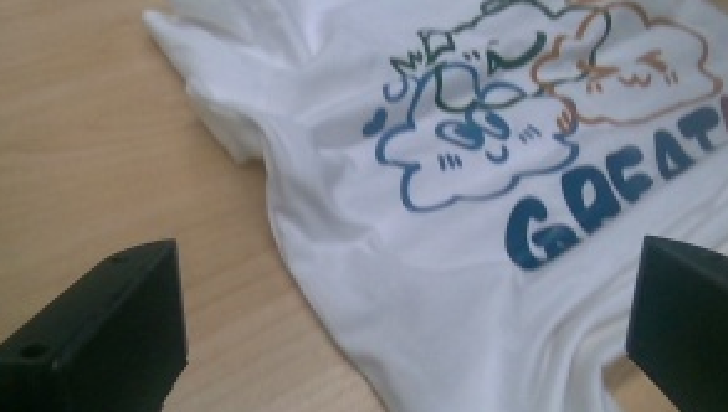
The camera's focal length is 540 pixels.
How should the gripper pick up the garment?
Pinch a fold and lift gently.
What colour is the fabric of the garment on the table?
The fabric is white.
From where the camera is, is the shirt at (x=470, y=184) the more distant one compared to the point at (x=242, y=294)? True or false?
True
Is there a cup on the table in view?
No, no cup is visible.
